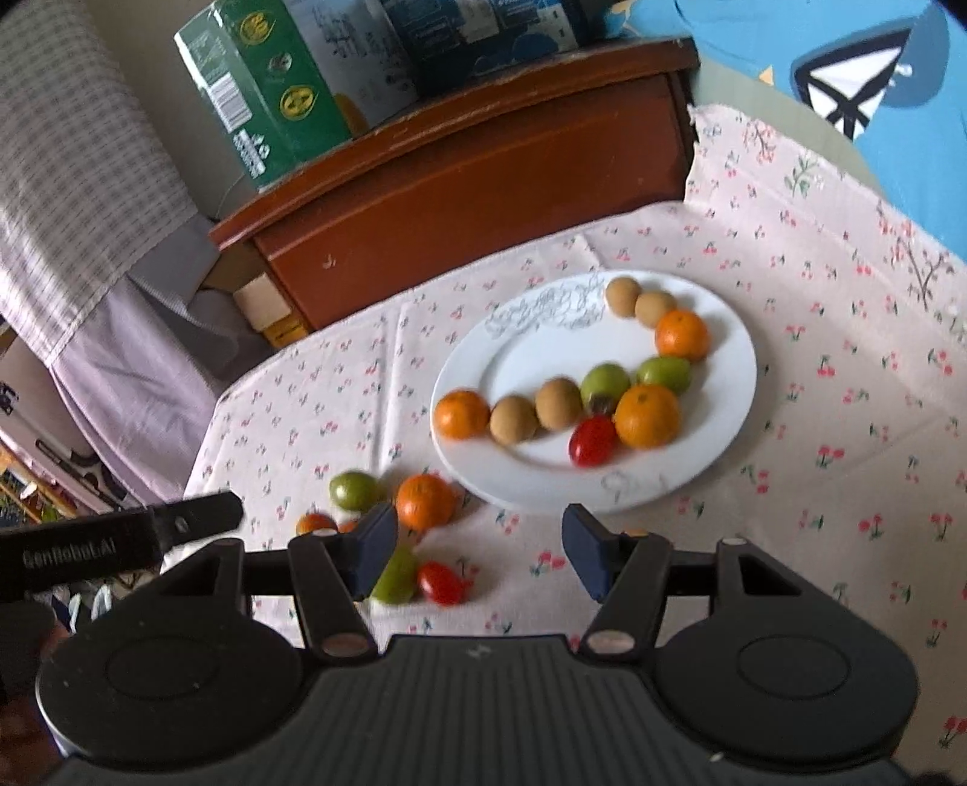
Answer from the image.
<question>Cutting the photo along a vertical line between the smooth green fruit at (354,490) and the tomato at (592,440), which half, right or left, would the smooth green fruit at (354,490) end up in?</question>
<answer>left</answer>
<question>To give the tomato at (592,440) more sideways clearance from the smooth green fruit at (354,490), which way should the tomato at (592,440) be slid in the image, left or right?</question>
<answer>right</answer>
